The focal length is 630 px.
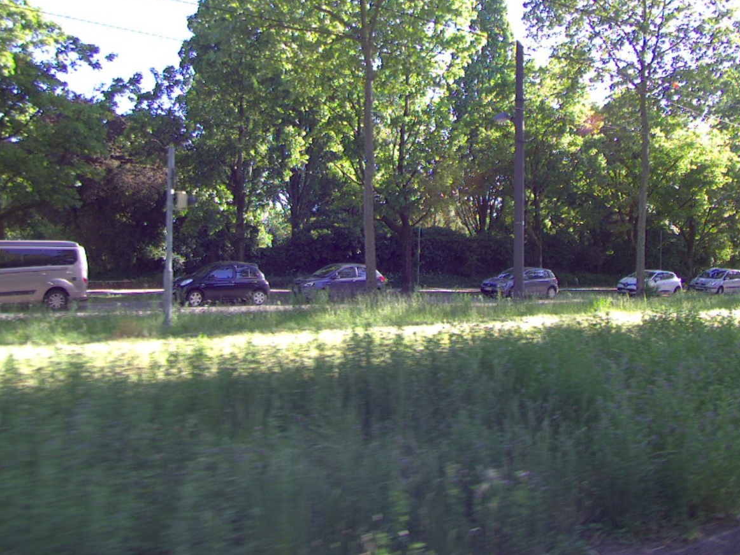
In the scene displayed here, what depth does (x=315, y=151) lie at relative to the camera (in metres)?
36.3

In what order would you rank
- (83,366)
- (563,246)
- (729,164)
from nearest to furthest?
(83,366) → (729,164) → (563,246)

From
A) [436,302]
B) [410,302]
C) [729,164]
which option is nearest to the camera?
[410,302]

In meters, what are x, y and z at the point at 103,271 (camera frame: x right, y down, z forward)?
(-13.63, -0.29, 31.05)

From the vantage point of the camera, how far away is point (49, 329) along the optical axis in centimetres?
1032

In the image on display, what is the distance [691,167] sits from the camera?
126ft

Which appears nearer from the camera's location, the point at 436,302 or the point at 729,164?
the point at 436,302

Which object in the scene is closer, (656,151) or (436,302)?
(436,302)

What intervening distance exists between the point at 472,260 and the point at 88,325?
35451 mm

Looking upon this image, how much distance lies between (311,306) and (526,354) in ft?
29.6

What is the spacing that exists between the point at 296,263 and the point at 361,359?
31.2 meters

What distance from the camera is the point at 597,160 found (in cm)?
3338

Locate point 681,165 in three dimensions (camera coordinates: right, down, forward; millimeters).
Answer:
(17218, -6042, 36263)

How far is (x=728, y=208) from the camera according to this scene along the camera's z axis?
55534 mm

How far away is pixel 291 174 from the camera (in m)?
38.0

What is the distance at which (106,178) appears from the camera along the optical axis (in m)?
30.9

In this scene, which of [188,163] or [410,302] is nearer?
[410,302]

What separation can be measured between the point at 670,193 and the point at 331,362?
1524 inches

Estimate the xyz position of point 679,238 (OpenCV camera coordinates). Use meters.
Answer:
(25.66, -3.17, 54.63)

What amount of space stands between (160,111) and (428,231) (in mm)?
20028

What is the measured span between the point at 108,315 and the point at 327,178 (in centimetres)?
2845

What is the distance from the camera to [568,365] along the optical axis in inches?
188

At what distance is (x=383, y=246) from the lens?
3867 centimetres
